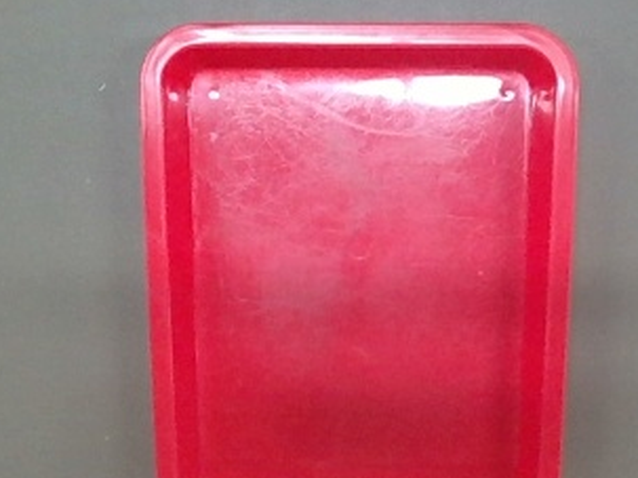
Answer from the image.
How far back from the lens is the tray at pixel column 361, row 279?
53 cm
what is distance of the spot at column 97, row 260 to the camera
55 cm
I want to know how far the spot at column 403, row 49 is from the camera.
49 cm
